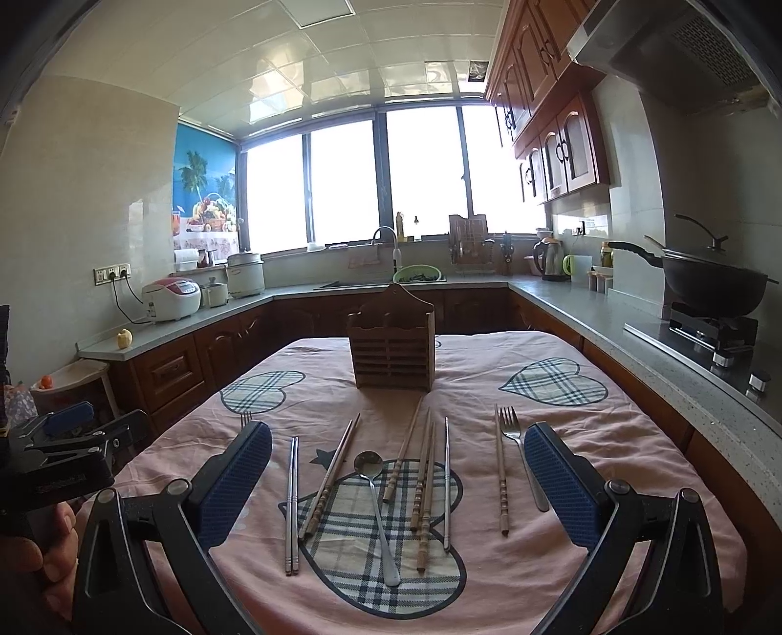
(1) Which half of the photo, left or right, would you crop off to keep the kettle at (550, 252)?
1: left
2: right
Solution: 1
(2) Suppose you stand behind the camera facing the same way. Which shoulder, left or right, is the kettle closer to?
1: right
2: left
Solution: 1
